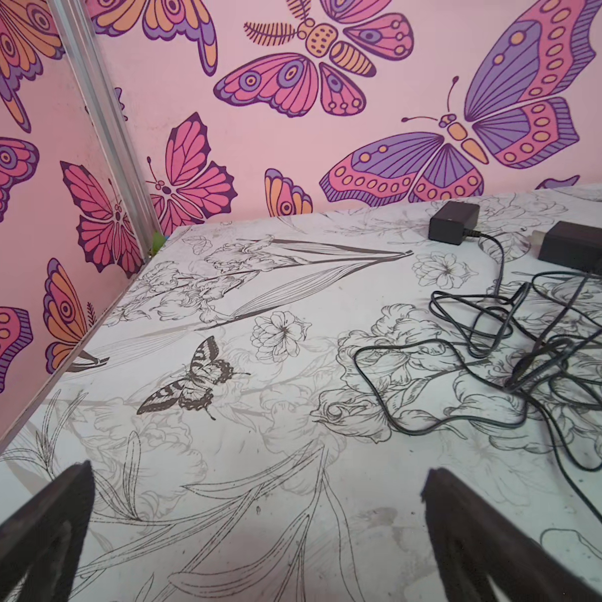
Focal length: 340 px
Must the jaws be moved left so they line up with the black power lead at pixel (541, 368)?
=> No.
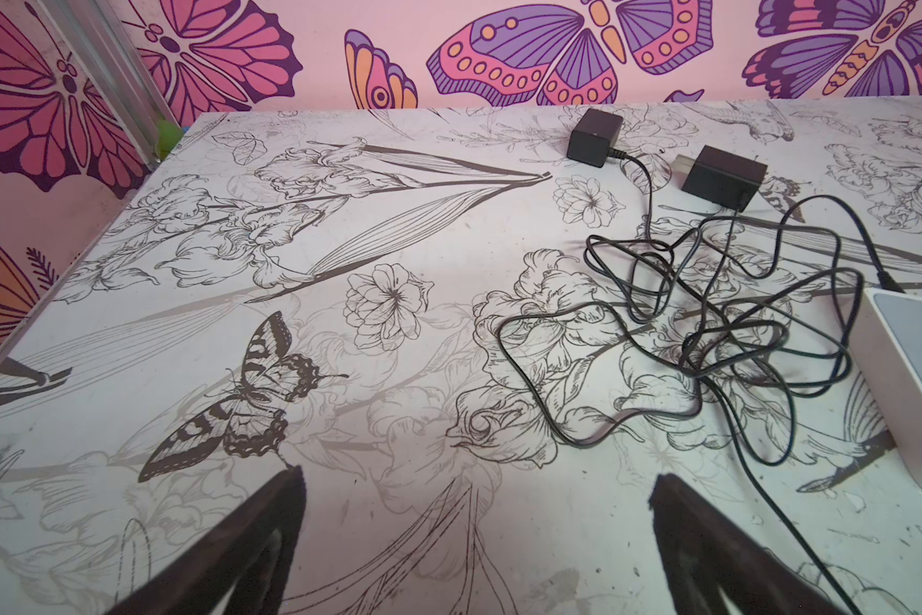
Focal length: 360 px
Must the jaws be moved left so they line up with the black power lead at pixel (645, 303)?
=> No.
